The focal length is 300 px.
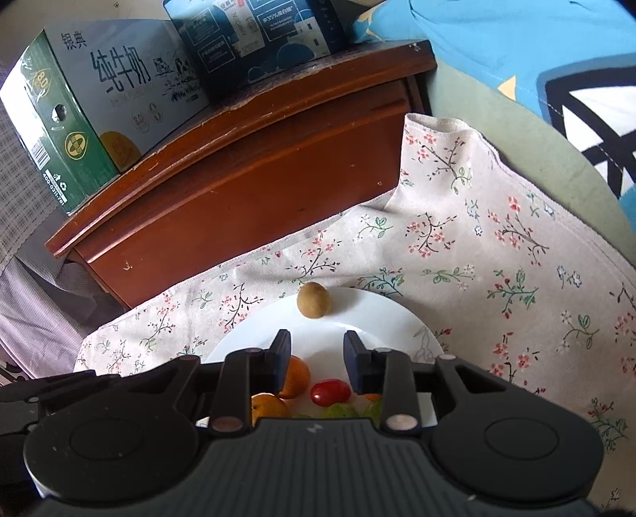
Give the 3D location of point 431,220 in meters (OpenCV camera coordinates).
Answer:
(0.115, -0.047, 0.272)

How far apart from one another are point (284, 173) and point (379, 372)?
229 millimetres

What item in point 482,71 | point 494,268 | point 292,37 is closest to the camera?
point 482,71

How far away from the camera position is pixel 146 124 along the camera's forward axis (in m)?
0.28

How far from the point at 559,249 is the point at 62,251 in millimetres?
490

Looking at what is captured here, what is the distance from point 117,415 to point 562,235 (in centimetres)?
20.5

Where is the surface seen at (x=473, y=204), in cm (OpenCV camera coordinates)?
(13.5, -5.4, 22.1)

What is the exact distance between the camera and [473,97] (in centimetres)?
17.4

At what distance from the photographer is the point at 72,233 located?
26.1cm

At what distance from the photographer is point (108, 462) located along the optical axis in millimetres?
37

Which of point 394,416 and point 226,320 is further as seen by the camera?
point 226,320

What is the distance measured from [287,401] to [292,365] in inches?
1.14

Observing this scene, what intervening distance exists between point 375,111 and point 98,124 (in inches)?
10.66

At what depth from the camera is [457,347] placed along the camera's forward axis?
185 mm

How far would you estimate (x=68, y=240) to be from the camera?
0.27m

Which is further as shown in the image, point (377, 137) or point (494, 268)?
point (377, 137)

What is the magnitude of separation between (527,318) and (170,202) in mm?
337

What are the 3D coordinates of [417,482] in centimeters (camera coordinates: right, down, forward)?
(1.8, 3.7, 3.9)

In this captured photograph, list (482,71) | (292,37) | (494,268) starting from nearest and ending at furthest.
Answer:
(482,71) < (494,268) < (292,37)

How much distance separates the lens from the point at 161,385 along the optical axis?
0.07 meters

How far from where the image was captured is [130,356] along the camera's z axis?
31.2cm

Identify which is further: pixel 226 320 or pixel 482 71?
pixel 226 320

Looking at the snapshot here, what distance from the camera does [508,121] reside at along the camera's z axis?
14.4cm
